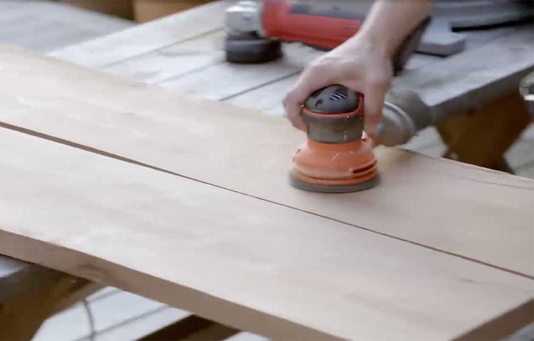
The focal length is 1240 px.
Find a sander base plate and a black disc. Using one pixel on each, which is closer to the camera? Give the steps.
Sander base plate: at (332, 187), depth ≈ 176.4 cm
Black disc: at (252, 50), depth ≈ 239.1 cm
Compare the depths: 176.4 < 239.1
Answer: sander base plate
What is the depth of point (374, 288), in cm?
150.5
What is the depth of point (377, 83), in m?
1.71
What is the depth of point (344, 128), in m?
1.75
